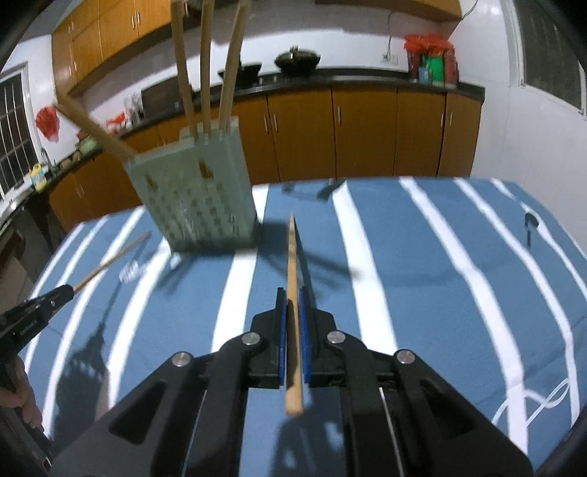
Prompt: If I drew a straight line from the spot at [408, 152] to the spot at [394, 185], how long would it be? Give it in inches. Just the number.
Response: 48.9

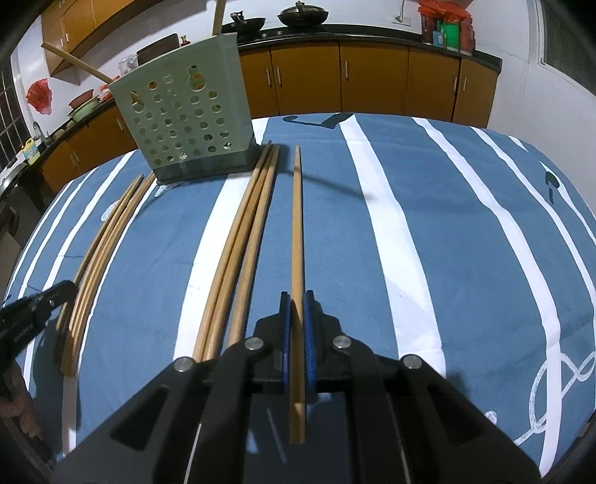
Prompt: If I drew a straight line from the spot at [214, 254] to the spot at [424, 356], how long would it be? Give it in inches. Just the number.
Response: 6.1

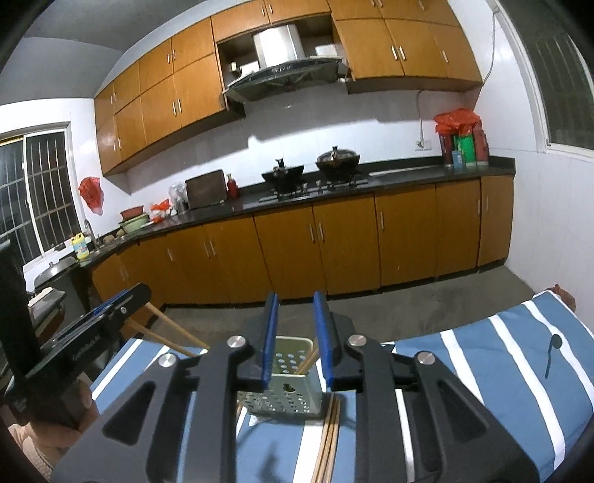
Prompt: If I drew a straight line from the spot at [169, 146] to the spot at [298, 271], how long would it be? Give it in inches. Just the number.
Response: 67.5

